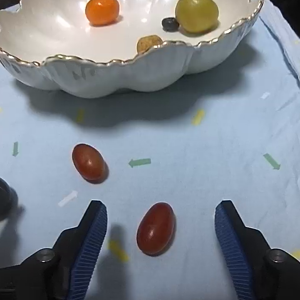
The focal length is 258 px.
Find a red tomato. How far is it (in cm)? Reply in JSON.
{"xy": [155, 228], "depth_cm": 12.8}
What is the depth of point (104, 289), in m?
0.117
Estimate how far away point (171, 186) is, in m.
0.159
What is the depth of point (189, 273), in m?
0.122
